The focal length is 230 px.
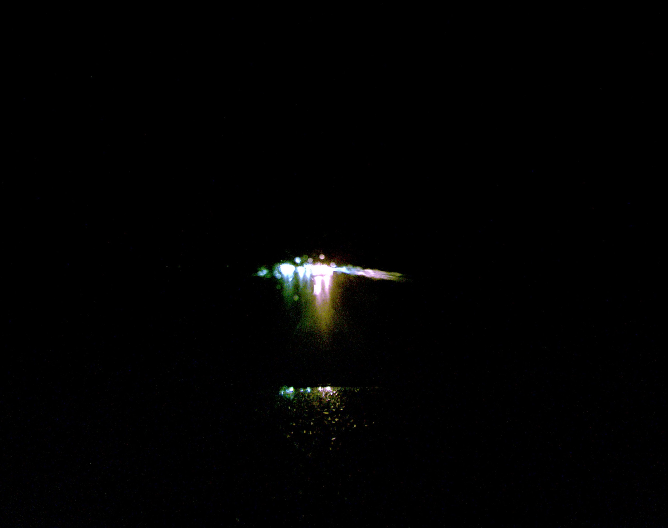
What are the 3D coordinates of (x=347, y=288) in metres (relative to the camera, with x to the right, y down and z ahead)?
(0.81, 1.48, 15.88)

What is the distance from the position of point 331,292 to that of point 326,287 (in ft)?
11.5

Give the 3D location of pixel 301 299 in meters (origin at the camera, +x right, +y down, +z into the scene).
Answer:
(-1.64, 1.61, 11.41)

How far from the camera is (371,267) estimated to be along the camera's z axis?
40.1 meters

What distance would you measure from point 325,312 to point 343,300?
2.77 metres

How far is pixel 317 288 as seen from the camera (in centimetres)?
1658

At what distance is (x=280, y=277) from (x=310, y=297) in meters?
22.9

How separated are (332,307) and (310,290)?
20.4ft

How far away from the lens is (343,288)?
16.2 metres

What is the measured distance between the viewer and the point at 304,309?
914 centimetres

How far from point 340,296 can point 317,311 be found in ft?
12.6

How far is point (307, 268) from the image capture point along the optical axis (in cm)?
5532

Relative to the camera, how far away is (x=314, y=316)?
7.67 meters

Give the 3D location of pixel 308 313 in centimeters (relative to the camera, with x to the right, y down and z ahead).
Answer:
(-91, 163, 811)

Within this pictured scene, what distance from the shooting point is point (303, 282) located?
22.4 metres

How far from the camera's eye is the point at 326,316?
7.71 metres

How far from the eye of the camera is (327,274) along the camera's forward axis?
112 feet

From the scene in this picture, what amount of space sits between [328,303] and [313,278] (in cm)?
1651
